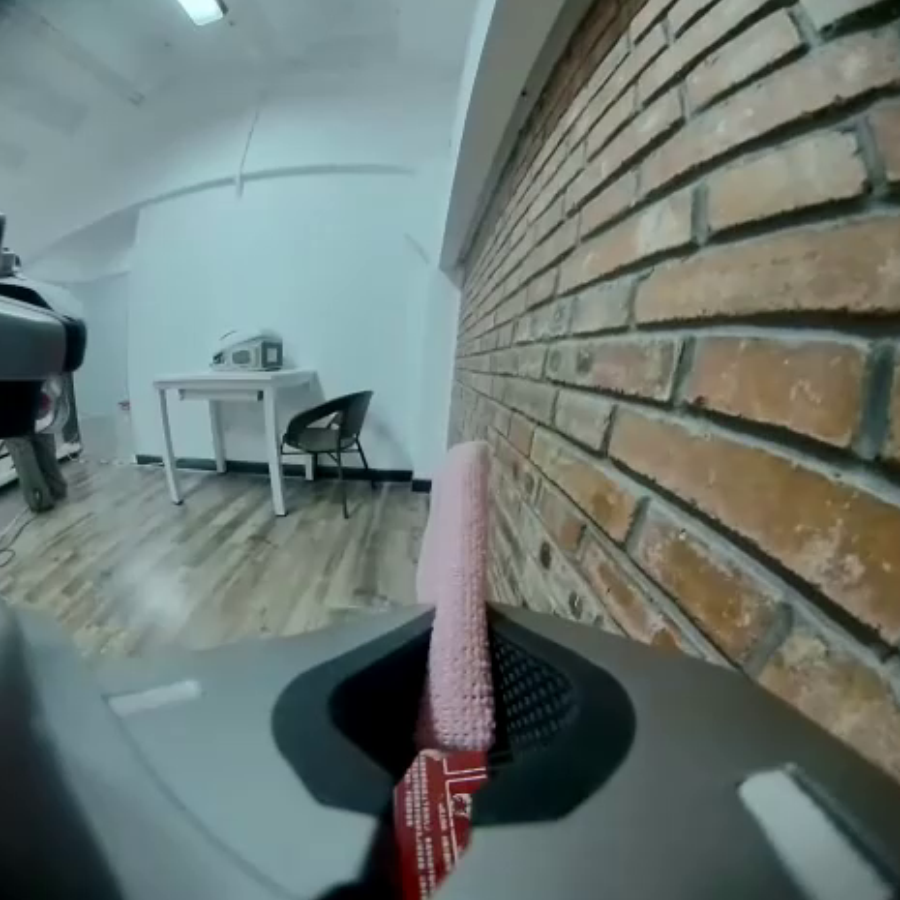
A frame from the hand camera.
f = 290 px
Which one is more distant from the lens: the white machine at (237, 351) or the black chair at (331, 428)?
The black chair
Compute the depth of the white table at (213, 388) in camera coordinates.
~122.4 cm
